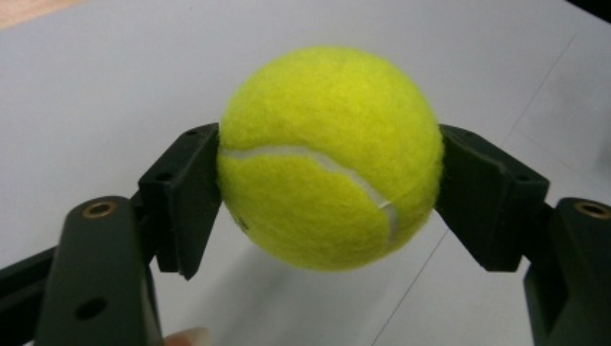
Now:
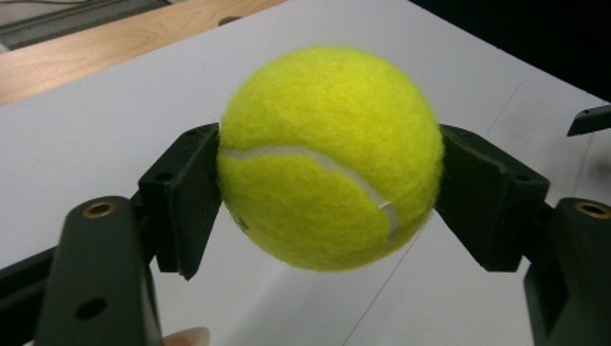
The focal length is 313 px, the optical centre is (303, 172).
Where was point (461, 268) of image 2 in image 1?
hidden
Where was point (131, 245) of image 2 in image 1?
on the gripper
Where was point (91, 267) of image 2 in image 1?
on the gripper
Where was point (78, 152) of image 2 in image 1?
[29, 116]
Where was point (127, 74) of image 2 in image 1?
[94, 16]
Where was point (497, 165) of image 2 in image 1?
on the gripper
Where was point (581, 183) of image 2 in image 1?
out of view
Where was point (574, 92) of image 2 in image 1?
out of view
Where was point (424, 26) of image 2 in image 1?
out of view
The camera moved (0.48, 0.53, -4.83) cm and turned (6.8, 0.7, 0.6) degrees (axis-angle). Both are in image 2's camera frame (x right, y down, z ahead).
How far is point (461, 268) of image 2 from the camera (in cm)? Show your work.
Same point in image 1: hidden, so can't triangulate
Estimated depth ≈ 22.3 cm
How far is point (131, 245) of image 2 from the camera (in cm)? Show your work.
Same point in image 1: it moves with the camera, so can't triangulate
Estimated depth ≈ 6.2 cm
